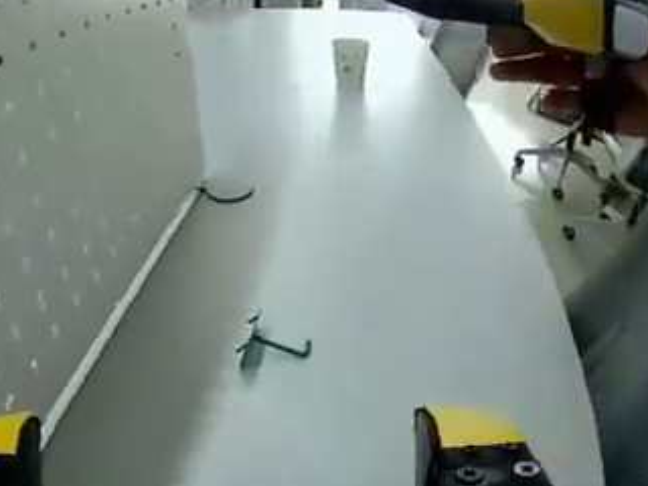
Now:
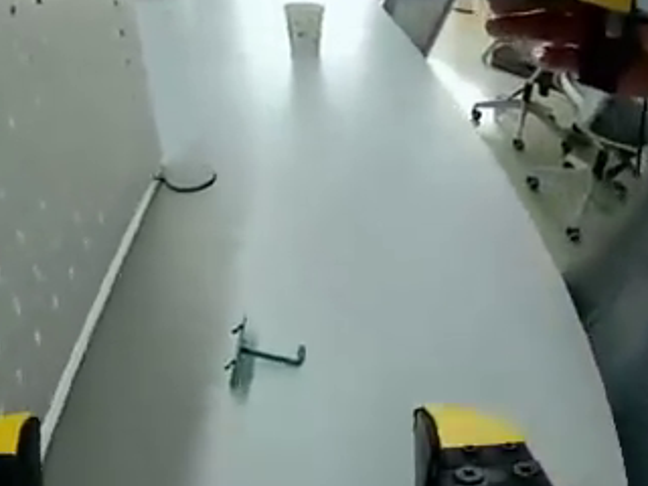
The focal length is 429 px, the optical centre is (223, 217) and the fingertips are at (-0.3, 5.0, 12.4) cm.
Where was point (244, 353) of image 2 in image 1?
[255, 340]
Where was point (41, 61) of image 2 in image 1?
[94, 77]
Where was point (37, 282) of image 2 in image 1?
[63, 281]
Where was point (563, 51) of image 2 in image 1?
[566, 94]
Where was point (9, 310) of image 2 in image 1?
[32, 304]
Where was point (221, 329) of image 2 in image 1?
[239, 321]
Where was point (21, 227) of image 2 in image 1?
[53, 227]
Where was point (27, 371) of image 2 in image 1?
[42, 362]
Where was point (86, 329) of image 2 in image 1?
[109, 324]
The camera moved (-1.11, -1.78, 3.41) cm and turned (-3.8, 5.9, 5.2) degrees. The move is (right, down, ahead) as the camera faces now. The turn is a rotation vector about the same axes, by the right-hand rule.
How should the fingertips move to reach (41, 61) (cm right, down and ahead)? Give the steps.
In image 1: (94, 77)
Lens distortion: too large to triangulate
Depth by eye ≈ 20.8 cm
Right of the camera ≈ -9.9 cm
Down from the camera ≈ -8.5 cm
Offset = (right, down, depth) - fingertips = (-9.9, -8.5, 20.8) - (-0.3, 5.0, 12.4) = (-9.6, -13.5, 8.4) cm
Between the fingers? no
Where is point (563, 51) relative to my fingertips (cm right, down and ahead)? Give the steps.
In image 1: (566, 94)
Lens distortion: too large to triangulate
Depth by eye ≈ 18.0 cm
Right of the camera ≈ 20.2 cm
Down from the camera ≈ -9.9 cm
Offset = (right, down, depth) - fingertips = (20.2, -9.9, 18.0) - (-0.3, 5.0, 12.4) = (20.5, -14.9, 5.6) cm
Between the fingers? no
